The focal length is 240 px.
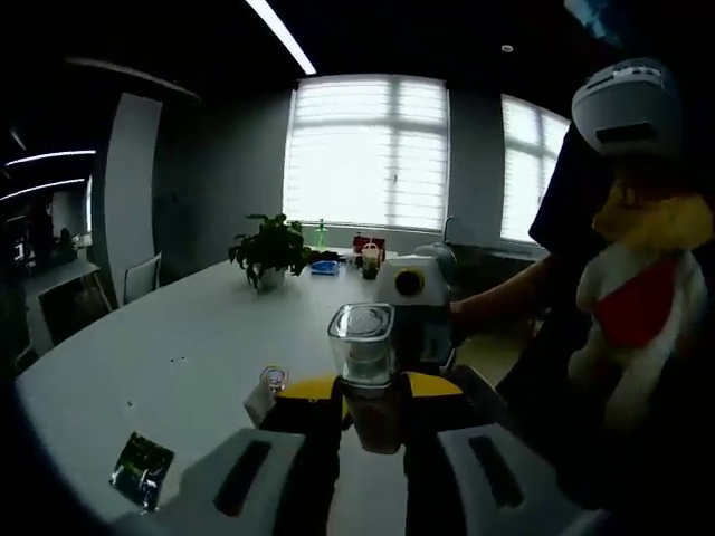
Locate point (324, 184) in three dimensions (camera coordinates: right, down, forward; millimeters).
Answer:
(-408, -899, 2436)

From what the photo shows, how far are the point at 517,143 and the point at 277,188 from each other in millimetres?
2835

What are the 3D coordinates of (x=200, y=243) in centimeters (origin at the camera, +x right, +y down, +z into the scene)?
(-216.3, -31.5, 261.4)

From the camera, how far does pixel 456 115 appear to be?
2022mm

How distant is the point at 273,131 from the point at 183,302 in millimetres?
2277

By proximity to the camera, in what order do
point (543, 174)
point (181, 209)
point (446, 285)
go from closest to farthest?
point (446, 285) → point (543, 174) → point (181, 209)

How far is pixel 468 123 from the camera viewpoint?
2.028 meters

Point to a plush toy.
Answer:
[637, 302]

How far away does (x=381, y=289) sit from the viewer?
232 mm

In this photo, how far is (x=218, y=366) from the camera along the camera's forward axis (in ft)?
1.592

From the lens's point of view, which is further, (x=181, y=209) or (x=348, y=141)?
(x=181, y=209)

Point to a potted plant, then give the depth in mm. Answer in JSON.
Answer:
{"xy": [268, 251], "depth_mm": 945}

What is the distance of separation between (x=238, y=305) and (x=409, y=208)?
2.020 meters

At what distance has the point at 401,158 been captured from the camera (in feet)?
7.491

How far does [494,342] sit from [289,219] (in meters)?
2.548

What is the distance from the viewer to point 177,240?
262.3cm

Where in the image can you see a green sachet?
(142,467)

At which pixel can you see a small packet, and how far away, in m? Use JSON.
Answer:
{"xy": [272, 379], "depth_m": 0.284}

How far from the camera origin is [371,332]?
4.16 inches

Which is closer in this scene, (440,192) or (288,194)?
(440,192)

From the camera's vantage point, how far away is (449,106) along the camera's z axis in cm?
200.1
